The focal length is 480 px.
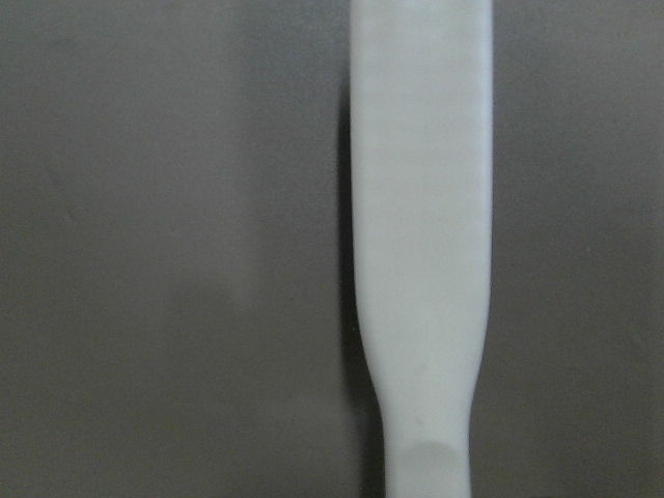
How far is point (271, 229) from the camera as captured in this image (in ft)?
0.649

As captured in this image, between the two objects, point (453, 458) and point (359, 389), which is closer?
point (453, 458)

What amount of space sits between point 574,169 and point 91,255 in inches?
7.88

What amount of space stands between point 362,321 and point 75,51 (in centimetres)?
16.2

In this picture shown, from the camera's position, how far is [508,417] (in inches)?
7.65

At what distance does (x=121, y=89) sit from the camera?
0.651 ft

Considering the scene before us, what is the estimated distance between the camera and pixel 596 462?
0.193 metres

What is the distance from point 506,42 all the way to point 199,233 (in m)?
0.145

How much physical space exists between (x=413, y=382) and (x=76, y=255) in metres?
0.148

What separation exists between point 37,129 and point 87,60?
1.41 inches

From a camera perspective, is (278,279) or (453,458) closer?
(453,458)

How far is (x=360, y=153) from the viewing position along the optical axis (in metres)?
0.160

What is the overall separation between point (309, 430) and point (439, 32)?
0.158 metres

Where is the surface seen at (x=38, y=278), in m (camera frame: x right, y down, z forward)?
(-0.126, 0.013, 0.205)

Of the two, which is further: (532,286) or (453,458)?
(532,286)

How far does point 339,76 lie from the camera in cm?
19.3

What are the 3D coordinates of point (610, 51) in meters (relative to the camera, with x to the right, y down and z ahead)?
(0.107, -0.076, 0.185)

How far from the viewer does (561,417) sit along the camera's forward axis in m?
0.193

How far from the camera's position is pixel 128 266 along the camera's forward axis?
202 mm

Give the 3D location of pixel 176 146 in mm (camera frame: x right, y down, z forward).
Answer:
(-65, -42, 198)

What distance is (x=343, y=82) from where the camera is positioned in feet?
0.633
